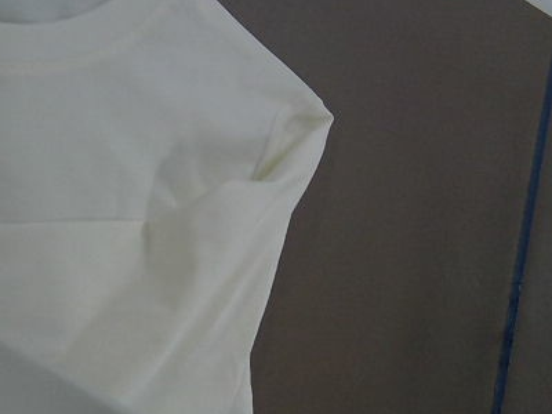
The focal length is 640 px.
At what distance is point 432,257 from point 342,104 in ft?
0.382

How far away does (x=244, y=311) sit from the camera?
337mm

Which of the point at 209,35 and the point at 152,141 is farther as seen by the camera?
the point at 209,35

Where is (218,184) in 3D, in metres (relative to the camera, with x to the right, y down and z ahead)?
(-0.031, -0.012, 0.341)

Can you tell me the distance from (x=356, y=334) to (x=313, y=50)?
17.2cm

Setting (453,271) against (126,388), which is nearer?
(126,388)

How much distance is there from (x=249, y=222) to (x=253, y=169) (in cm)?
3.2

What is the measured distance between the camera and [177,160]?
0.333 m

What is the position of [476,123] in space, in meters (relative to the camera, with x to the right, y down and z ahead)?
(0.141, -0.059, 0.464)

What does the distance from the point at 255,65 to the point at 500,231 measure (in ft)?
0.717

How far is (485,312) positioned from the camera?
0.443m

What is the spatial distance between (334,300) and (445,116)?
0.520 feet

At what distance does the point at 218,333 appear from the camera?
0.326 meters

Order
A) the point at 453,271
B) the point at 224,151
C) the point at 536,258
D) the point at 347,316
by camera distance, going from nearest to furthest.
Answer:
the point at 224,151
the point at 347,316
the point at 453,271
the point at 536,258

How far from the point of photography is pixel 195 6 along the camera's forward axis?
13.79 inches

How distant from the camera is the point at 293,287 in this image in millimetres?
361

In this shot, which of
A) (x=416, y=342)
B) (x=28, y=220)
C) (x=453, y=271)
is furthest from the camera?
(x=453, y=271)

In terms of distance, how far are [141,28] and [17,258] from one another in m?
0.134

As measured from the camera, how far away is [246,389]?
1.084ft

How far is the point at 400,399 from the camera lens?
39.2 centimetres

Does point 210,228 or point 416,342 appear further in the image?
point 416,342

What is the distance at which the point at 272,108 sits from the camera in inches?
14.40

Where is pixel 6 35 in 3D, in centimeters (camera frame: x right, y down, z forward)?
(-12.4, -7.9, 29.3)
